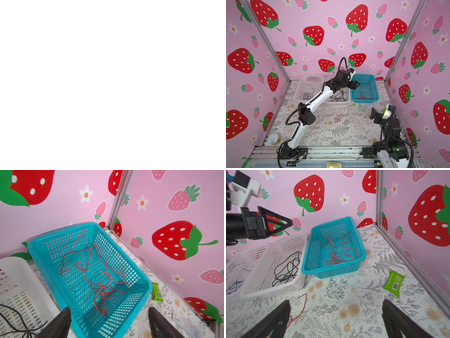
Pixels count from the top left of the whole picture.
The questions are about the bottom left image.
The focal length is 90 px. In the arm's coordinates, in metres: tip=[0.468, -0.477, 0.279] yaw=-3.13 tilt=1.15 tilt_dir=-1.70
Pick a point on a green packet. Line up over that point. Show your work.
Green packet: at (156, 292)
Spot straight below the gripper: (87, 327)
Offset right in the image ≈ 0.281 m
Offset up in the image ≈ 0.122 m
Image right, in the arm's axes = (cos(yaw), sin(yaw)) = (cos(-3.13), sin(-3.13)) = (-1.000, -0.012)
Image up, in the arm's axes = (-sin(yaw), cos(yaw)) = (0.012, -1.000)
Move = offset right × image right + offset up × image up = 0.281 × (-1.000, -0.012) + 0.122 × (0.012, -1.000) = (-0.280, -0.125) m
New position = tip + move = (0.468, -0.477) + (-0.280, -0.125) = (0.188, -0.602) m
Length of the move = √((-0.280)² + (-0.125)²) = 0.307 m
Lined up already (within 0.02 m)? 0.307 ≥ 0.02, so no
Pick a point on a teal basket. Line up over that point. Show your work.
Teal basket: at (147, 286)
Spot straight below the gripper: (87, 327)
Offset right in the image ≈ 0.175 m
Offset up in the image ≈ 0.104 m
Image right, in the arm's axes = (cos(yaw), sin(yaw)) = (cos(-3.13), sin(-3.13)) = (-1.000, -0.012)
Image up, in the arm's axes = (-sin(yaw), cos(yaw)) = (0.012, -1.000)
Move = offset right × image right + offset up × image up = 0.175 × (-1.000, -0.012) + 0.104 × (0.012, -1.000) = (-0.174, -0.106) m
New position = tip + move = (0.468, -0.477) + (-0.174, -0.106) = (0.294, -0.583) m
Length of the move = √((-0.174)² + (-0.106)²) = 0.204 m
Lined up already (within 0.02 m)? 0.204 ≥ 0.02, so no
